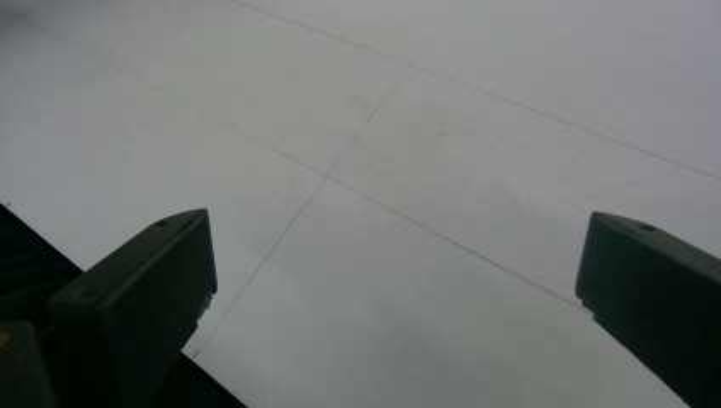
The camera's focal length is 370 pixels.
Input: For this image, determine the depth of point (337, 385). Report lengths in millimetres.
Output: 158 mm
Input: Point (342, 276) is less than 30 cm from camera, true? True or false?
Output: True
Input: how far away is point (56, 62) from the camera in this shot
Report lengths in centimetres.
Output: 26.7 cm
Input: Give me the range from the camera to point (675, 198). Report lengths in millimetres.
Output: 177 mm
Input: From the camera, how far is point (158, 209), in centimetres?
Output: 20.4 cm
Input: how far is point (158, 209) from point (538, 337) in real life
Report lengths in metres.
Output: 0.202 m
